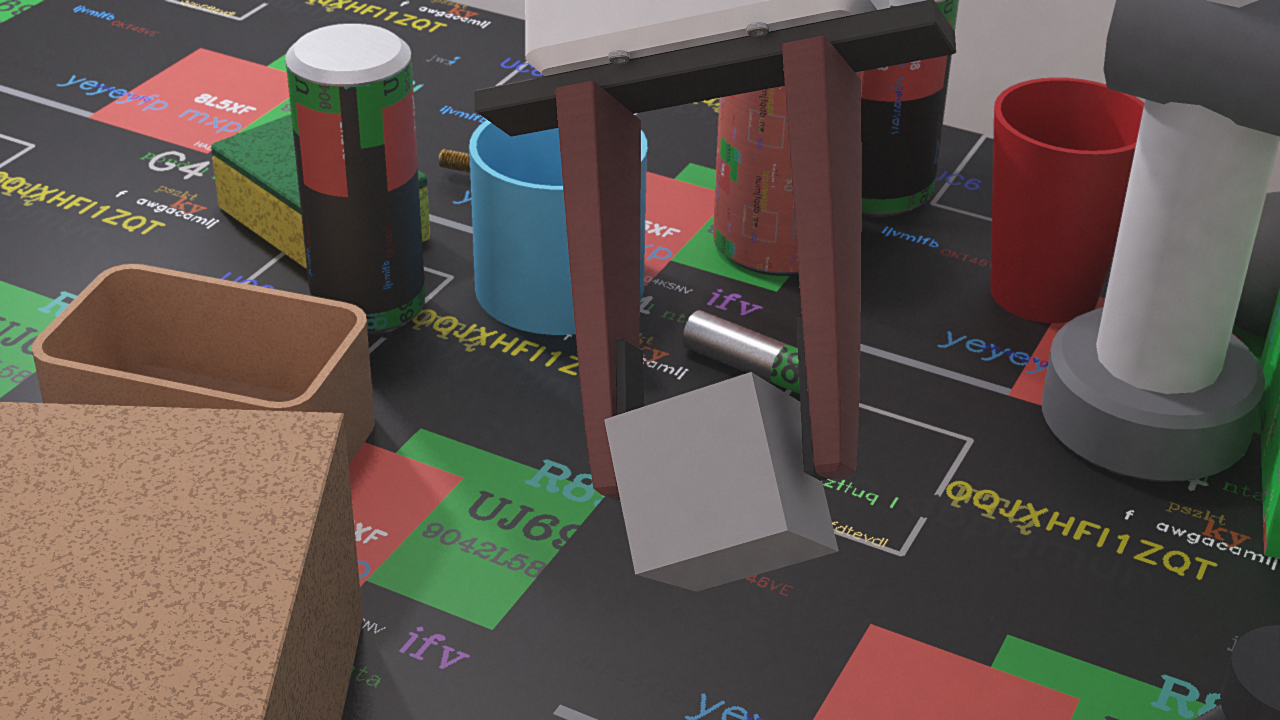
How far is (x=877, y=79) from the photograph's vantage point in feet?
2.918

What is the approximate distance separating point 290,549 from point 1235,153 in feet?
1.246

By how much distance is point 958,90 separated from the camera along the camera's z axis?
1.166 m

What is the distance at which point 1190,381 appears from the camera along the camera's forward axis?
0.759 m

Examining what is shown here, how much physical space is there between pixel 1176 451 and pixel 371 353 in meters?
0.352

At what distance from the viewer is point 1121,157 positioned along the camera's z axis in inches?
31.63

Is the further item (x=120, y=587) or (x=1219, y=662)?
(x=1219, y=662)

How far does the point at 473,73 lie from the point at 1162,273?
0.464 meters

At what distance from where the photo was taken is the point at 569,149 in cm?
42.6

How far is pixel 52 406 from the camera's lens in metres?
0.636

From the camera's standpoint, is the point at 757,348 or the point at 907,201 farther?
the point at 907,201

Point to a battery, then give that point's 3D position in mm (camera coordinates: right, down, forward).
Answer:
(743, 349), at (46, -5, 816)

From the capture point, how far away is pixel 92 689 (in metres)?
0.529

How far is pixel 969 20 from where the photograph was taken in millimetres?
1138

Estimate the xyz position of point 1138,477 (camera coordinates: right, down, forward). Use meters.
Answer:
(0.207, 0.049, 0.766)

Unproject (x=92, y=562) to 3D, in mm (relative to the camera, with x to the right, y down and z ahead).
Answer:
(-170, 63, 572)

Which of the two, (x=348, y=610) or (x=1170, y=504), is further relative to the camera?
(x=1170, y=504)

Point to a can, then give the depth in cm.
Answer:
[358,170], 79.0 cm

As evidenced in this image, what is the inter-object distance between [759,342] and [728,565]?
0.418m
